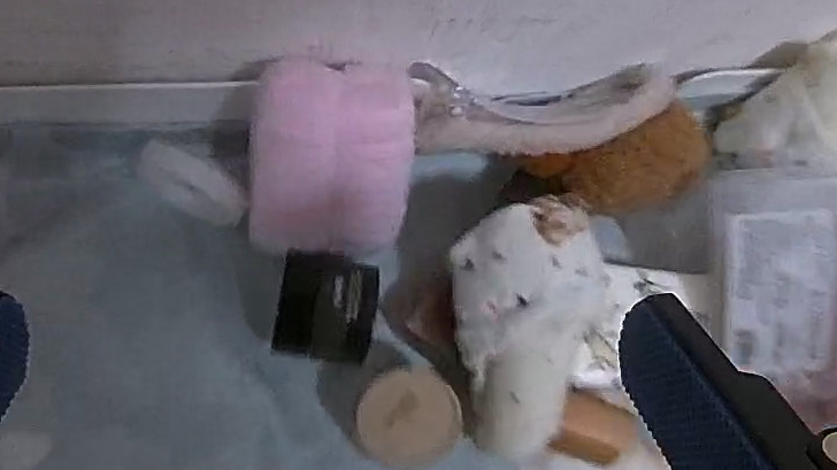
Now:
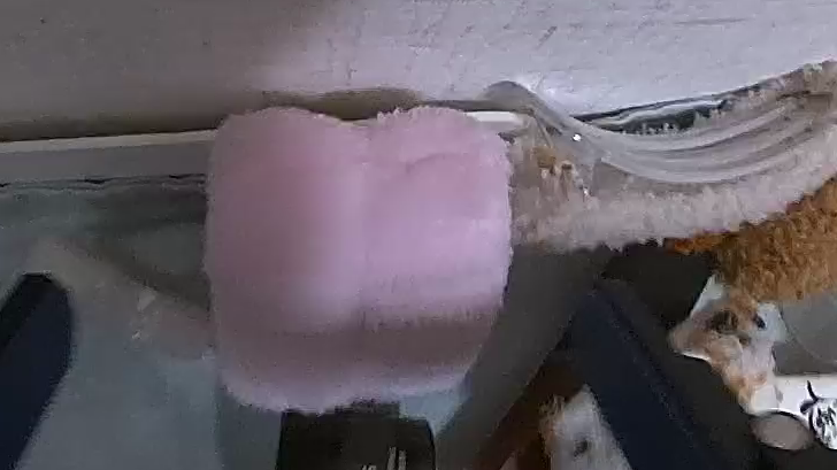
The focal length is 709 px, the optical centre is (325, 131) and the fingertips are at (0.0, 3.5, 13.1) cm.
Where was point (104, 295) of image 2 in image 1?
[172, 189]
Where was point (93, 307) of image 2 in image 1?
[165, 196]
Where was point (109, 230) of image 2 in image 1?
[178, 144]
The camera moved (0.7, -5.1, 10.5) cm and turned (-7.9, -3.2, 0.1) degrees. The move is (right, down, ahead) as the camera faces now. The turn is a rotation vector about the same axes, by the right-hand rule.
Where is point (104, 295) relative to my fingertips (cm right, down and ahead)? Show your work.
Same point in image 1: (172, 189)
Lens distortion: small
With the camera's turn undone = (172, 189) rotated by (7.9, 3.2, -0.1) degrees = (213, 91)
Shift in y = 91 - 295 = -204 px
Pixels from centre = 91 - 131 = -40 px
Depth = (focal length * move down - pixels from centre * move ahead) / shift = (709 * (-5.1) - (-40) * 10.5) / (-204) = (-3615.9 - (-420)) / (-204) = -3195.9 / (-204) = 15.7 cm
Right of the camera: about -5.2 cm
Down from the camera: about 3.8 cm
Offset = (right, down, depth) - fingertips = (-5.2, 3.8, 15.7) - (0.0, 3.5, 13.1) = (-5.2, 0.3, 2.6) cm
Would the fingertips close on that exact spot? no
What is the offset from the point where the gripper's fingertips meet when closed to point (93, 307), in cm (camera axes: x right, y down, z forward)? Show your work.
Same point in image 1: (165, 196)
Lens distortion: large, but it has little effect on this depth
With the camera's turn undone = (165, 196) rotated by (7.9, 3.2, -0.1) degrees = (207, 98)
Shift in y = 98 - 307 = -209 px
Pixels from centre = 98 - 131 = -33 px
Depth = (focal length * move down - pixels from centre * move ahead) / shift = (709 * (-5.1) - (-33) * 10.5) / (-209) = (-3615.9 - (-346.5)) / (-209) = -3269.4 / (-209) = 15.6 cm
Right of the camera: about -5.4 cm
Down from the camera: about 4.1 cm
Offset = (right, down, depth) - fingertips = (-5.4, 4.1, 15.6) - (0.0, 3.5, 13.1) = (-5.4, 0.6, 2.5) cm
Would the fingertips close on that exact spot? no
